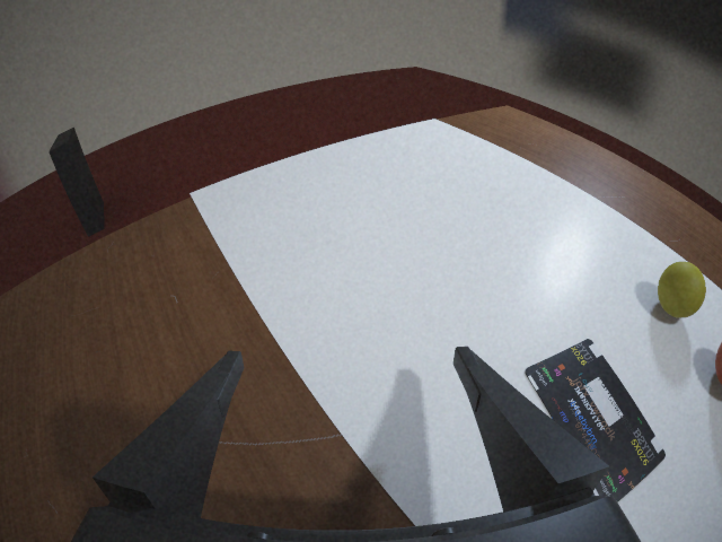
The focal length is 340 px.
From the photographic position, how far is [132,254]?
227 millimetres

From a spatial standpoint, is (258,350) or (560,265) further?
(560,265)

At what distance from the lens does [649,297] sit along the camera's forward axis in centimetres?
19.1

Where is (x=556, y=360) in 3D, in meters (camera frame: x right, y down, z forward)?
(0.105, 0.048, 0.160)

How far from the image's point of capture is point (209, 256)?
22.4 cm

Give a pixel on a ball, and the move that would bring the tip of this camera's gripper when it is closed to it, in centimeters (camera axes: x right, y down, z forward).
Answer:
[681, 289], offset (21.6, -2.3, 2.5)

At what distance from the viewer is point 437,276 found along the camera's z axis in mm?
209

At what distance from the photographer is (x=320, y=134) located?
2747 millimetres

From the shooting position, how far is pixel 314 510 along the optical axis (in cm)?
11.3

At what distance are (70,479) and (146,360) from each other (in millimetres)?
82

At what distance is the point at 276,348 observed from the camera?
0.561 feet

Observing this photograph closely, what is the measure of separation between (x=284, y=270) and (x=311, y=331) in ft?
0.17

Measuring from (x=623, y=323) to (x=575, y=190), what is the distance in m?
0.17

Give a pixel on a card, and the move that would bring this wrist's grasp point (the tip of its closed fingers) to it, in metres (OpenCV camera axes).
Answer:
(598, 414), offset (0.125, 0.037, 0.003)

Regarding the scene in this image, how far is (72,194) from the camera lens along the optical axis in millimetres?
1575

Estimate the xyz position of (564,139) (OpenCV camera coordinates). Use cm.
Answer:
(29.0, -18.6, 40.6)

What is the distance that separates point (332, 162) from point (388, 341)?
21.1 centimetres

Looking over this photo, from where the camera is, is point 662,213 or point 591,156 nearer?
point 662,213

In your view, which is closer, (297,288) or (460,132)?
(297,288)
